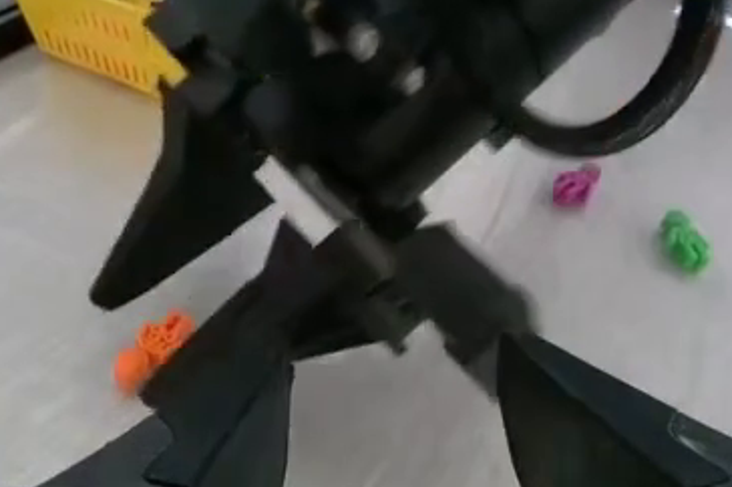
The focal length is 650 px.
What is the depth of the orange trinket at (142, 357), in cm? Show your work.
Actual size ≈ 3.7 cm
Edge pixels: (116, 387), (182, 313)
Size in pixels = √((182 − 116)² + (387 − 313)²) = 99 px
Distance from the camera = focal length × actual size ÷ size in pixels = 650 × 3.7 ÷ 99 = 24.3 cm
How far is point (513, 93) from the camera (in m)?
0.174
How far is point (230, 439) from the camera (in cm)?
7.0
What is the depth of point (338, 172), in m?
0.180
